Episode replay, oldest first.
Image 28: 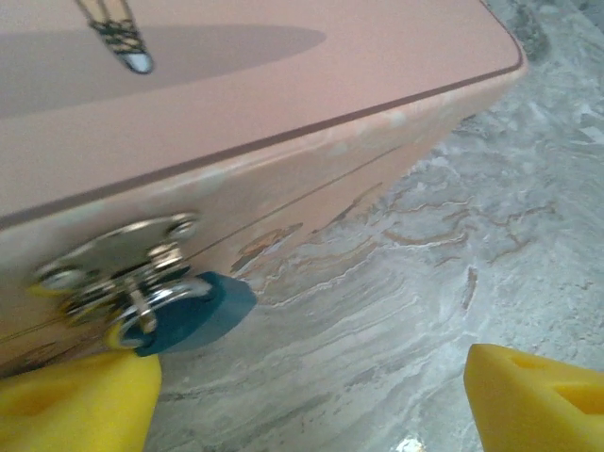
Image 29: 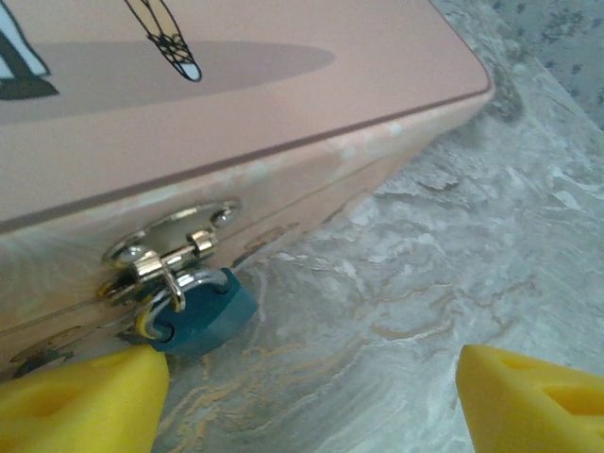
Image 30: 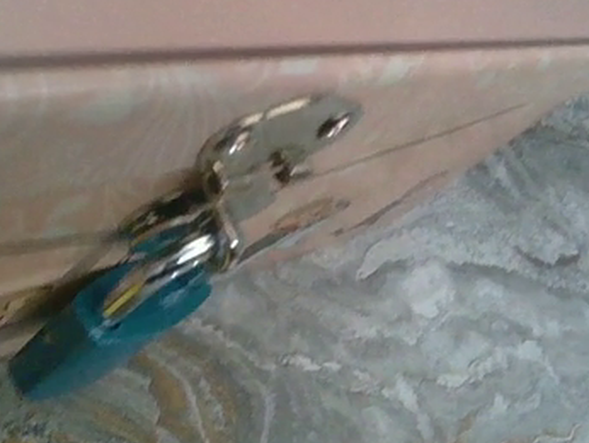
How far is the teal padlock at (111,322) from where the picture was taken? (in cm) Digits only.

9.6

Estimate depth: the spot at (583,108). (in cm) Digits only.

33.4

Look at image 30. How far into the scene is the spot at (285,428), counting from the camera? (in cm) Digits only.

14.7

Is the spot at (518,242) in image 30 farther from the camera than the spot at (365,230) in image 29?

Yes.

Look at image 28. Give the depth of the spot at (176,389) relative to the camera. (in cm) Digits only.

11.1

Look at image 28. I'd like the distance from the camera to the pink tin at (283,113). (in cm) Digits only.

5.9

